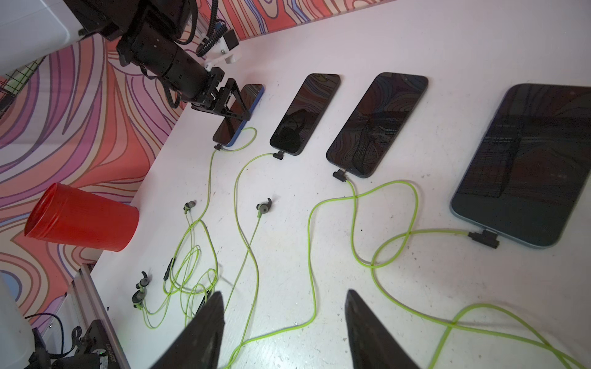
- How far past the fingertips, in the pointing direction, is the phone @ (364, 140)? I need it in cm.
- The phone @ (364, 140) is 21.7 centimetres ahead.
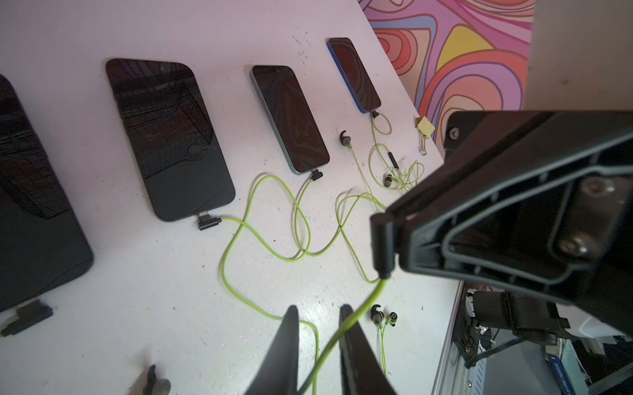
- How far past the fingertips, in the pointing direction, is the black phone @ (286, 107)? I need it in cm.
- The black phone @ (286, 107) is 26.1 centimetres ahead.
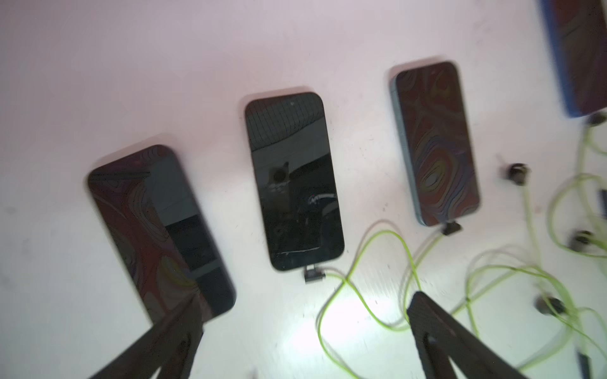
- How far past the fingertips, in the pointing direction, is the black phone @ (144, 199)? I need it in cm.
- The black phone @ (144, 199) is 8.8 centimetres ahead.
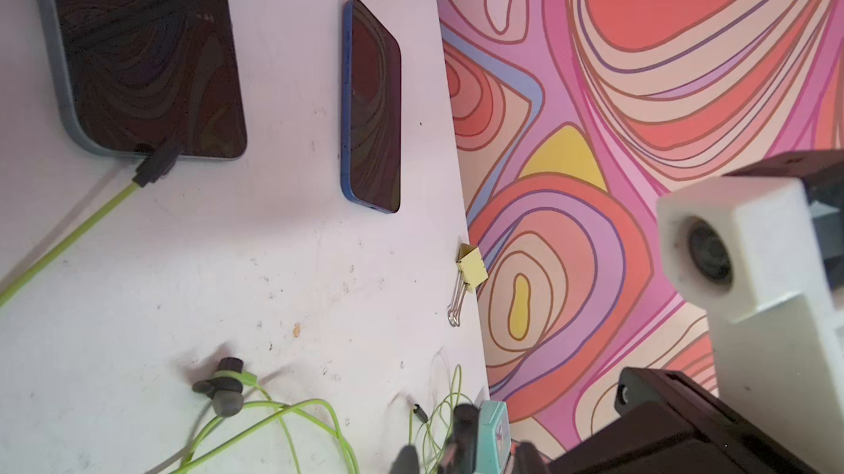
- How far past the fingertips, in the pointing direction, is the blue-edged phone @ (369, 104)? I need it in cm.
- The blue-edged phone @ (369, 104) is 26.1 centimetres ahead.
